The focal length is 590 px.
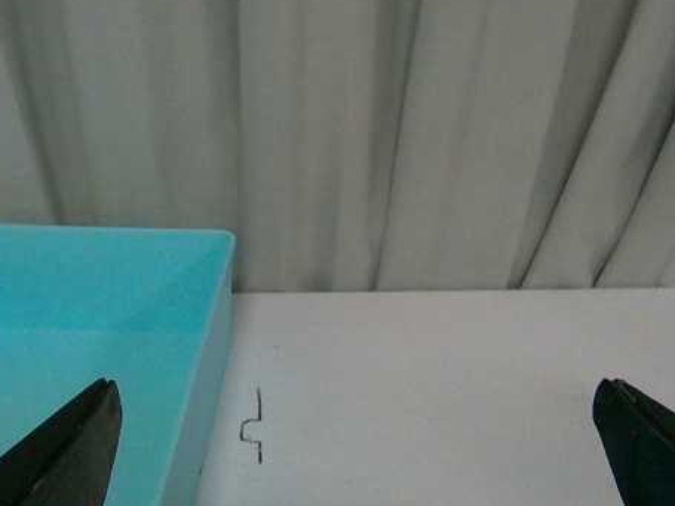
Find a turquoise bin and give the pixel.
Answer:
(45,285)

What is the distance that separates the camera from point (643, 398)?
0.312 feet

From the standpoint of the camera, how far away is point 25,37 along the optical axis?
1.323 ft

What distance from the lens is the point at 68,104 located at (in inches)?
16.92

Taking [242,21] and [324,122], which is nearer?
[242,21]

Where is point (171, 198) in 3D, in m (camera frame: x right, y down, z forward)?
(-0.138, -0.045, 0.484)

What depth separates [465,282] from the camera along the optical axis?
570mm

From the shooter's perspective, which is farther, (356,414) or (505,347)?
(505,347)

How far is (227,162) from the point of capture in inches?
18.71

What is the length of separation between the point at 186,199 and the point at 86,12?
16.0 centimetres

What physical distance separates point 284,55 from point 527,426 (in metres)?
0.32

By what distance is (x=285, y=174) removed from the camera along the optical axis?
479mm

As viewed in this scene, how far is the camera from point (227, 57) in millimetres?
428

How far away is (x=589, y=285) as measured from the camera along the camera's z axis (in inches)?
23.37

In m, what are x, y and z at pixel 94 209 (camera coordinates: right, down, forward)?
(-0.203, -0.036, 0.483)

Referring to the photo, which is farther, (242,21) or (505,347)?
(505,347)

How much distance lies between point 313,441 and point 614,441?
0.33m

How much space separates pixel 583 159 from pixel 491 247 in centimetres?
10.5
